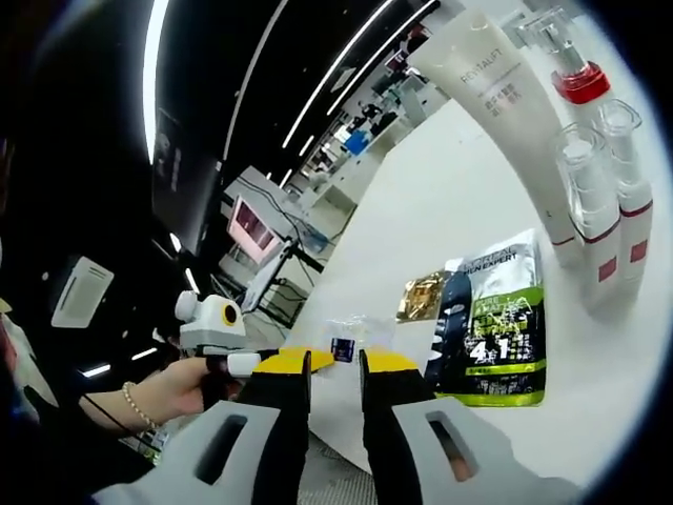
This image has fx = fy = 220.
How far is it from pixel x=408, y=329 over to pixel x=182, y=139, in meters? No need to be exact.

The distance is about 0.77 m.

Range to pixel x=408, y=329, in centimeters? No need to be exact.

I'd estimate 24 cm.

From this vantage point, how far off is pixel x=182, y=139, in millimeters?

I'd say 511 mm.

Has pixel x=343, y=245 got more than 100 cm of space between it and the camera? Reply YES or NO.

NO.

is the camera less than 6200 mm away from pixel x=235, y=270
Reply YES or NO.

YES.

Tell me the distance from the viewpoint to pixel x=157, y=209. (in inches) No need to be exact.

The camera is 32 in from pixel x=157, y=209.

